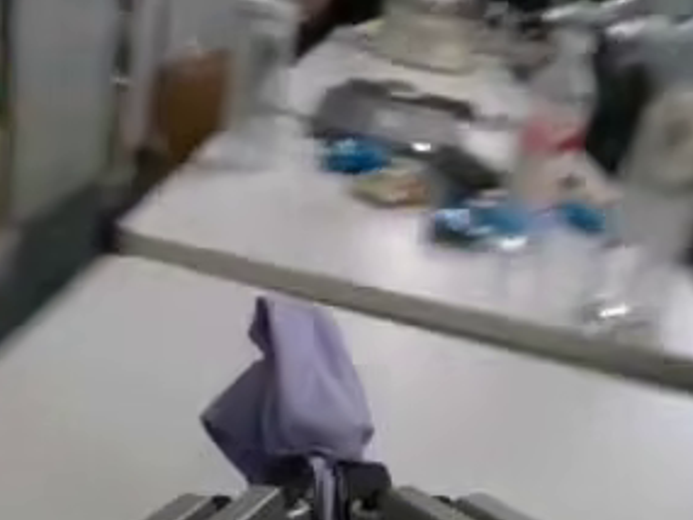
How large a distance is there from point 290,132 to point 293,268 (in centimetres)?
51.3

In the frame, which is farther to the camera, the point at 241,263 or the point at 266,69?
the point at 266,69

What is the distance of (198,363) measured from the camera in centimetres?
51.9

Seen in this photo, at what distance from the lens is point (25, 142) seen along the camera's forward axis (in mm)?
2104

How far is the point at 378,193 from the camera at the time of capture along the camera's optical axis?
937 millimetres

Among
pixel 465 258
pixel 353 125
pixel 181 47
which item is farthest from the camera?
pixel 181 47

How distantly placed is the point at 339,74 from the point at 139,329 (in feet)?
4.529

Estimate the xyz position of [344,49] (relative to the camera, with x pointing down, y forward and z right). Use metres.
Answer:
(-0.592, 2.287, -0.012)

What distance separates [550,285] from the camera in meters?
0.792

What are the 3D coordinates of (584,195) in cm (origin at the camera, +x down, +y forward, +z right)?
(-8.6, 111.1, 31.7)

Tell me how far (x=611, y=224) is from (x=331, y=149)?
42.5 cm

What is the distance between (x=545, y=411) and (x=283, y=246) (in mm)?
293

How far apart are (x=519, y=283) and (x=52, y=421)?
0.485 m

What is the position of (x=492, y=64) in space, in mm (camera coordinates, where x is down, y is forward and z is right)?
(-613, 2583, 452)

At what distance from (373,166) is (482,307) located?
0.349m

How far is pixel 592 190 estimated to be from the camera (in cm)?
122.2

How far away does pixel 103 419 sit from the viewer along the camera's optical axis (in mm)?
441

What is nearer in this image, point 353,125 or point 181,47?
point 353,125

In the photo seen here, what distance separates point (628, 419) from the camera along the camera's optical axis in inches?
22.74

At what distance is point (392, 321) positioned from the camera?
63.8cm

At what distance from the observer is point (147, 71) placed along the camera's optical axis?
2916 mm

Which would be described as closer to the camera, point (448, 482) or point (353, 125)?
point (448, 482)

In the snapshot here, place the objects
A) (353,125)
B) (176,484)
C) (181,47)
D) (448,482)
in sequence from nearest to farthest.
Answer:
(176,484)
(448,482)
(353,125)
(181,47)
